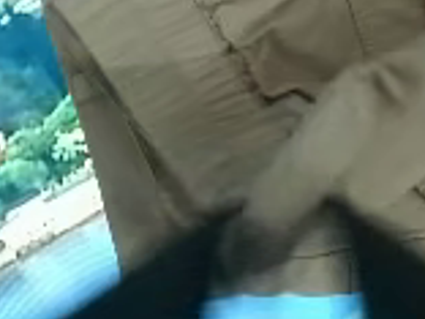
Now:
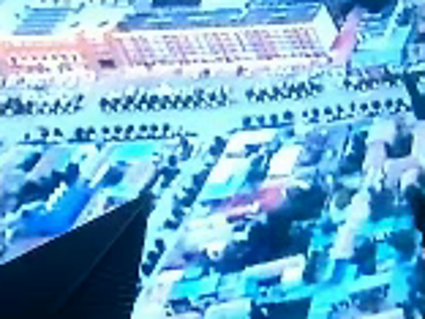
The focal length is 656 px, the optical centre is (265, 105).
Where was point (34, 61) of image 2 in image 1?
out of view
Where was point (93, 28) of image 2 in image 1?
out of view
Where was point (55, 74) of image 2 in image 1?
out of view
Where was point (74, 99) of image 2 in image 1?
out of view
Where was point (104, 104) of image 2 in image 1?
out of view
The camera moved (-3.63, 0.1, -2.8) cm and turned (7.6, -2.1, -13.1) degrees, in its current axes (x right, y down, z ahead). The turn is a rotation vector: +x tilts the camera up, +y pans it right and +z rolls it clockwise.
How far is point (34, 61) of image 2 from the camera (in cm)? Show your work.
Same point in image 1: out of view, so can't triangulate
Depth by eye ~ 27.3 cm
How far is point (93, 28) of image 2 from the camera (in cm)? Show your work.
Same point in image 1: out of view, so can't triangulate
Depth by eye ~ 28.1 cm
